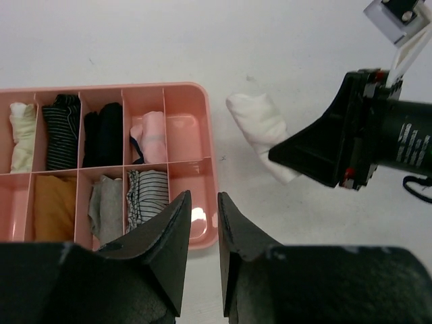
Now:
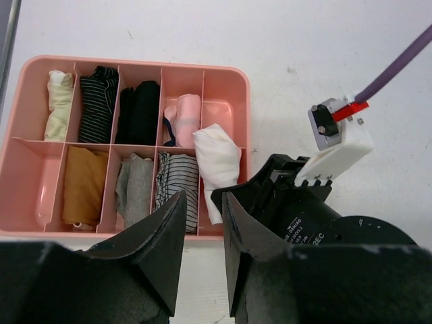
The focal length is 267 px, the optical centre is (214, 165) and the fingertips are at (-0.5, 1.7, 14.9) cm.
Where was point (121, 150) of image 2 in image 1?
[89, 173]
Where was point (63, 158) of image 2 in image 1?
[30, 188]
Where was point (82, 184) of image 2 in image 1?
[52, 212]
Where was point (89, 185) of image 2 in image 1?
[60, 212]
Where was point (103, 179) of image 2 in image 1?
[73, 204]
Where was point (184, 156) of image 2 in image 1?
[153, 172]
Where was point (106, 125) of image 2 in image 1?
[73, 151]
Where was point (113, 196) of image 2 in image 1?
[86, 220]
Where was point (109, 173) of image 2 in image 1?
[79, 197]
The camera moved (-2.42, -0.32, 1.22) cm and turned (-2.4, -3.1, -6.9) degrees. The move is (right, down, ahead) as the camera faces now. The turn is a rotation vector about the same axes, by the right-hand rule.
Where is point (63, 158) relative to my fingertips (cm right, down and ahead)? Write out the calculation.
Match in image 1: (30, 188)
Lens distortion: small
Corrected for the turn = (30, 188) rotated by (2.4, 3.1, 6.9) degrees = (50, 156)
Shift in x = 50 - 63 = -13 px
Pixels from centre = 50 - 214 = -164 px
Depth = (focal length × move right - pixels from centre × move ahead) / shift = (267 × (-2.42) - (-164) × 1.22) / (-13) = (-646.14 - (-200.08)) / (-13) = -446.06 / (-13) = 34.3 cm
Right of the camera ≈ -19.7 cm
Down from the camera ≈ -0.9 cm
Offset = (right, down, depth) - fingertips = (-19.7, -0.9, 34.3) - (-0.5, 1.7, 14.9) = (-19.2, -2.6, 19.4) cm
Would closing now pinch that exact spot? no
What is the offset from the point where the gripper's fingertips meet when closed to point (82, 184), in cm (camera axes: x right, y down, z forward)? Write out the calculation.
Match in image 1: (52, 212)
Lens distortion: small
Corrected for the turn = (52, 212) rotated by (2.4, 3.1, 6.9) degrees = (68, 181)
Shift in x = 68 - 82 = -14 px
Pixels from centre = 68 - 214 = -146 px
Depth = (focal length × move right - pixels from centre × move ahead) / shift = (267 × (-2.42) - (-146) × 1.22) / (-14) = (-646.14 - (-178.12)) / (-14) = -468.02 / (-14) = 33.4 cm
Right of the camera ≈ -16.8 cm
Down from the camera ≈ 2.5 cm
Offset = (right, down, depth) - fingertips = (-16.8, 2.5, 33.4) - (-0.5, 1.7, 14.9) = (-16.3, 0.8, 18.5) cm
Would closing now pinch that exact spot? no
